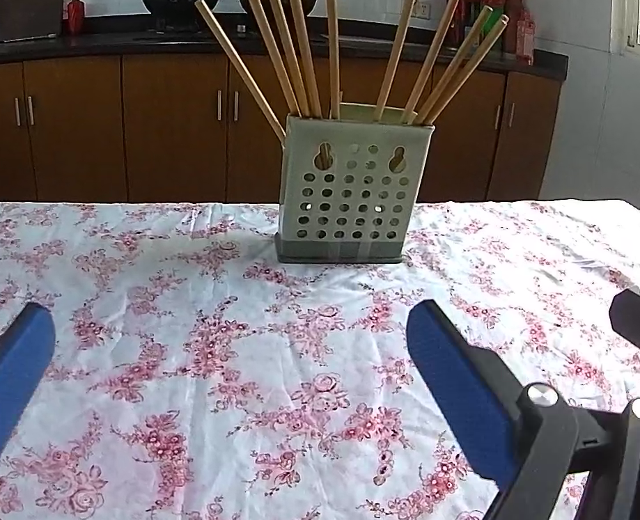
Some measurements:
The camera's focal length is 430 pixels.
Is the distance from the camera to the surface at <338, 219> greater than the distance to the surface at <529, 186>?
No.
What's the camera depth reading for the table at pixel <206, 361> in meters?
Approx. 0.290 metres.
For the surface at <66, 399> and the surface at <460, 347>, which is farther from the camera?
The surface at <66, 399>.
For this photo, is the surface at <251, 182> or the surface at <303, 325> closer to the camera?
The surface at <303, 325>.
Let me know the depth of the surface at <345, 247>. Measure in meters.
Approx. 0.422 metres.
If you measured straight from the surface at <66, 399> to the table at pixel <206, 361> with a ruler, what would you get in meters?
Approx. 0.101 metres.
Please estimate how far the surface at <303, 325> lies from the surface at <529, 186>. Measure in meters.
Approx. 1.980 metres.
